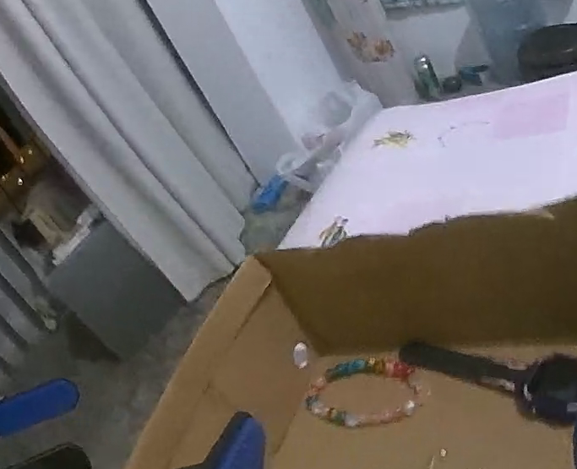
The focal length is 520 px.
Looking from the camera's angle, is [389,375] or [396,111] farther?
[396,111]

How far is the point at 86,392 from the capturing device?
1.670m

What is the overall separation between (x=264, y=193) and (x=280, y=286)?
1.555 metres

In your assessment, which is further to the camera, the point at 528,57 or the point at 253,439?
the point at 528,57

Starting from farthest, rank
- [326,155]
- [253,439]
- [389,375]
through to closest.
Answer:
[326,155]
[389,375]
[253,439]

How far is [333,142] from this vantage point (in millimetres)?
1730

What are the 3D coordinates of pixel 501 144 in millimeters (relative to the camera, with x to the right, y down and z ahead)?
(236, -107, 546)

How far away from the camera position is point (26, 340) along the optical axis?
2.341 meters

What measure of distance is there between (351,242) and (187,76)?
172.6 cm

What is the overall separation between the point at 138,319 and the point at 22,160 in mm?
1073

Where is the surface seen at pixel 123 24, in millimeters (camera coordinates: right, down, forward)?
(-616, -737, 1685)

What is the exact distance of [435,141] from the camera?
24.76 inches

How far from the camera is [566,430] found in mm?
254

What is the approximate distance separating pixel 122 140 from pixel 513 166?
1214 mm

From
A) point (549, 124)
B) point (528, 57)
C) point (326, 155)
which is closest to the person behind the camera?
point (549, 124)

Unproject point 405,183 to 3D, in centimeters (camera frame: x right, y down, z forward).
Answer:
(13.2, -5.9, 58.1)

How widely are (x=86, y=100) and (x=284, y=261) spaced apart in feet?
4.045

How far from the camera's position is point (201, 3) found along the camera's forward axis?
1655 millimetres

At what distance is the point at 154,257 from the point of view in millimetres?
1578

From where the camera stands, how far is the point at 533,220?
26.3cm

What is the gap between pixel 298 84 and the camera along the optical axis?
1930 mm

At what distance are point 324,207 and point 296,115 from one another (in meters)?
1.338

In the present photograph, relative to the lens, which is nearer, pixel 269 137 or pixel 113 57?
pixel 113 57
